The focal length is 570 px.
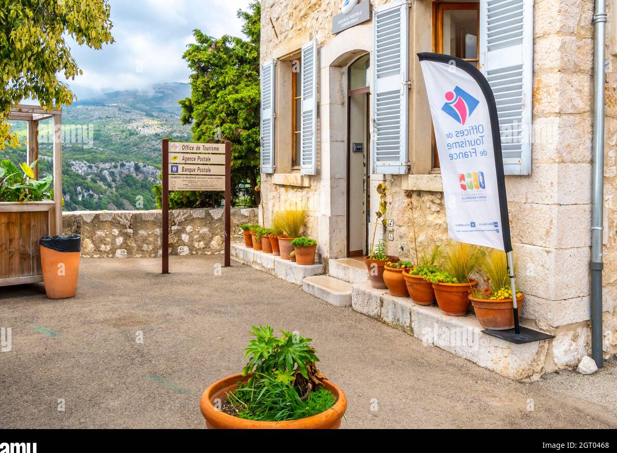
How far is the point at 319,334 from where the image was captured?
4.94m

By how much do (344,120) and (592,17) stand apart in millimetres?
3429

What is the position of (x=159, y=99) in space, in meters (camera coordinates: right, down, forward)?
(-20.00, -17.05, 76.03)

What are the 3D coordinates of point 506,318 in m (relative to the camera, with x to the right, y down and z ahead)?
(1.41, 0.66, 4.09)

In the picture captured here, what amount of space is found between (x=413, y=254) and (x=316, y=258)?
1.98 metres

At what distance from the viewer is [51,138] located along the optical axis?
6335mm

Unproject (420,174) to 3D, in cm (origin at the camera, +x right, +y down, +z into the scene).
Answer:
(107, -50, 546)

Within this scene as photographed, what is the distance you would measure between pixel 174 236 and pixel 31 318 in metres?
4.26

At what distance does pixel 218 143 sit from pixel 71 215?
267 centimetres

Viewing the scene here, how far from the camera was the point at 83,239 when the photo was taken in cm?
904

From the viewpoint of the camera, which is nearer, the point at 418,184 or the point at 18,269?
the point at 418,184

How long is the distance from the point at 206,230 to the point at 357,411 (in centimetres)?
678

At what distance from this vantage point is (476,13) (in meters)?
5.27

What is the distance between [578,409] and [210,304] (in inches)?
145

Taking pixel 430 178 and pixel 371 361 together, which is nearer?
pixel 371 361

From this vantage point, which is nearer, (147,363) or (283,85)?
(147,363)

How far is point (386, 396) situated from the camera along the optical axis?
356 cm

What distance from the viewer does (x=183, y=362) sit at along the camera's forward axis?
163 inches

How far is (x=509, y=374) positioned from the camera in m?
3.91

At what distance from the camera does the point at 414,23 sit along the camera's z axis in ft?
17.8

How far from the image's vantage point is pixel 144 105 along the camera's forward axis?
5586cm
